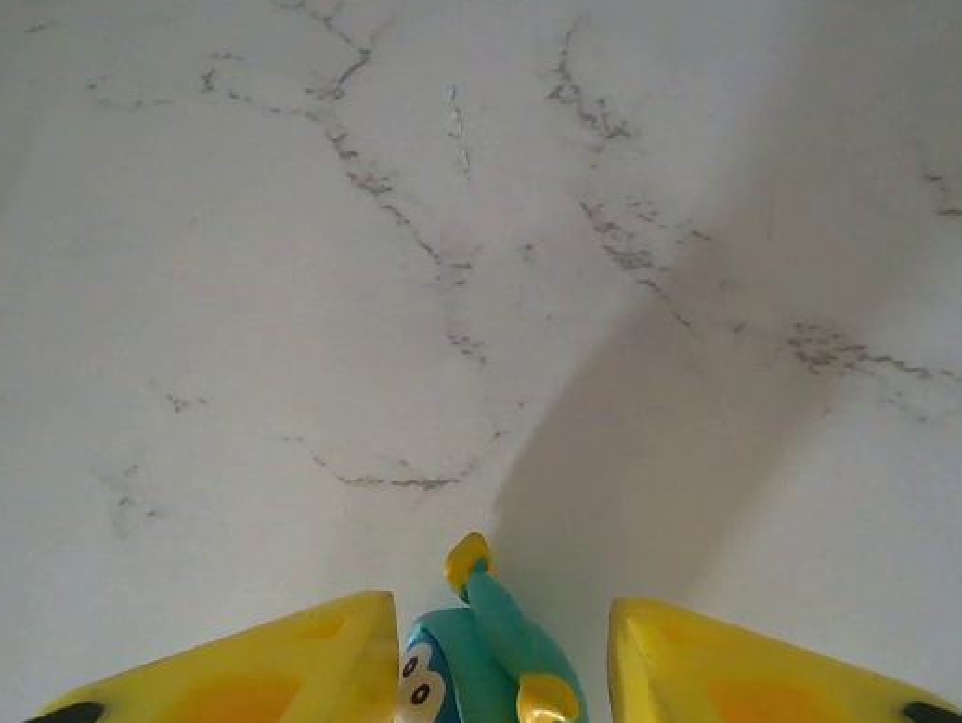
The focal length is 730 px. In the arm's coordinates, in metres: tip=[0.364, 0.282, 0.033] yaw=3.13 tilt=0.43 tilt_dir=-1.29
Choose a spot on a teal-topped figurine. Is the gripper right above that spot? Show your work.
Teal-topped figurine: at (489, 705)
Where the gripper would land: (503, 632)
Gap right in the image ≈ 0.001 m
Gap up in the image ≈ -0.001 m
Image right, in the arm's axes = (cos(yaw), sin(yaw)) = (cos(3.13), sin(3.13)) = (-1.000, 0.012)
Image up, in the arm's axes = (-sin(yaw), cos(yaw)) = (-0.012, -1.000)
Move = gap right × image right + gap up × image up = 0.001 × (-1.000, 0.012) + (-0.001) × (-0.012, -1.000) = (-0.001, 0.001) m
Target = tip + move = (0.364, 0.282) + (-0.001, 0.001) = (0.363, 0.283) m
Distance to move = √((-0.001)² + 0.001²) = 0.001 m
Lined up (within 0.02 m)? 0.001 < 0.02, so yes
